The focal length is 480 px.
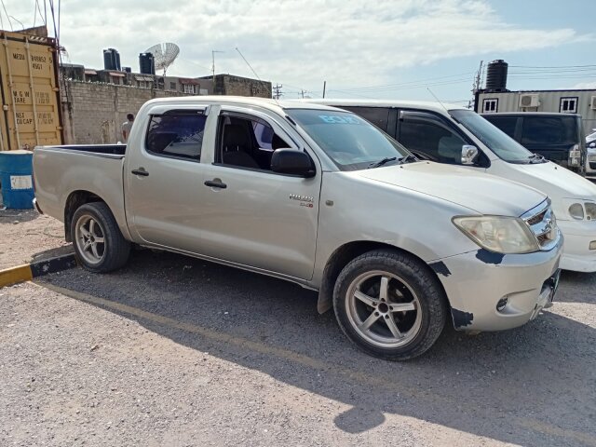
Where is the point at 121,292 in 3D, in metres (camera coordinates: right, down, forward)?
(-1.72, 0.68, 4.71)

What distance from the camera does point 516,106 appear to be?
17969 millimetres

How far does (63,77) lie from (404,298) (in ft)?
49.5

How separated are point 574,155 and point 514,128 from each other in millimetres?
1090

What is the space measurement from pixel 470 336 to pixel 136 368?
2559 millimetres

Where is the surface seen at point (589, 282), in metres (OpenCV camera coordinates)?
(3.15, 0.64, 5.21)

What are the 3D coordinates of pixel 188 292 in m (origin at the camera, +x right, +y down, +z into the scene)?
(-1.08, 0.68, 4.75)

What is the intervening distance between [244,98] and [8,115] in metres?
7.90

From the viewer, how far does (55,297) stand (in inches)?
180

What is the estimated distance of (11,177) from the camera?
790cm

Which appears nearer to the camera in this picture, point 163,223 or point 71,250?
point 163,223

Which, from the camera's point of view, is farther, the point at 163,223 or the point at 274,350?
the point at 163,223

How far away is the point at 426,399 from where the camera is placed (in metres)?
3.05

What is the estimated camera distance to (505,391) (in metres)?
3.14

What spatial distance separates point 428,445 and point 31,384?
2492 millimetres

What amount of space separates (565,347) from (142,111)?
4375 millimetres

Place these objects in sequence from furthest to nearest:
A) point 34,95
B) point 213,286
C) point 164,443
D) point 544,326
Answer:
1. point 34,95
2. point 213,286
3. point 544,326
4. point 164,443

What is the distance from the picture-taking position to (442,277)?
3150 mm

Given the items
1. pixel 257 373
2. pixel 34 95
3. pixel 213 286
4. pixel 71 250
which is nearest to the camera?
pixel 257 373

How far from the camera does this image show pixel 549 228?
11.9ft

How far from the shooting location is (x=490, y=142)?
573 centimetres

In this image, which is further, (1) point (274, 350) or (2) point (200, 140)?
(2) point (200, 140)

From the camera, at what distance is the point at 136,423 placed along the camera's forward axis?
108 inches
